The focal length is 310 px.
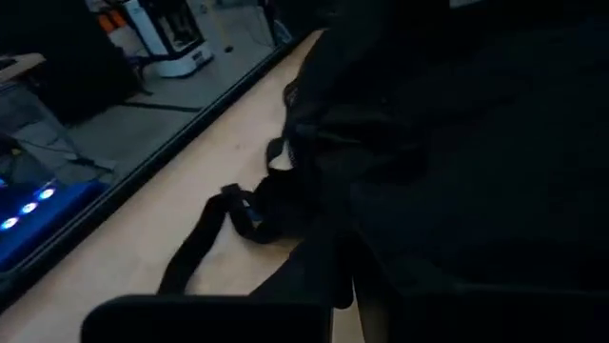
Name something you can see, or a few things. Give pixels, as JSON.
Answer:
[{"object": "loose strap", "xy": [206, 237]}]

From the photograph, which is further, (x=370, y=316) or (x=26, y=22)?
(x=26, y=22)

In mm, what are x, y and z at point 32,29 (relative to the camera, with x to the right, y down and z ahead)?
(-2403, -1276, 2679)

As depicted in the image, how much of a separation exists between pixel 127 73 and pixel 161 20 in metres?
0.69

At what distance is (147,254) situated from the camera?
0.33m

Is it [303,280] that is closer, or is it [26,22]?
[303,280]

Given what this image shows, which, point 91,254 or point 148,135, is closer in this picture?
point 91,254

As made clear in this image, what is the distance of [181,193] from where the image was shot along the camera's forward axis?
393 millimetres

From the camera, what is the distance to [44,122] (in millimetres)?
2283

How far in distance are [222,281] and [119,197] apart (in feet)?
0.75

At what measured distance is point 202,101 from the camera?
2857mm

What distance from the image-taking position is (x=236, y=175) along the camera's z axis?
391 millimetres

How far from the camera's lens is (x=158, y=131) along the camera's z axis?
264.4 cm

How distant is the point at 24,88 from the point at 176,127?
0.99 metres

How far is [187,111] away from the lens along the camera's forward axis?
2.78 m

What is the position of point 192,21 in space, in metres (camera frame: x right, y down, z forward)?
(-1.271, -1.704, 3.404)

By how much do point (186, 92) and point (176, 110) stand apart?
30.8 centimetres

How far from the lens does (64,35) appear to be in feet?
9.41
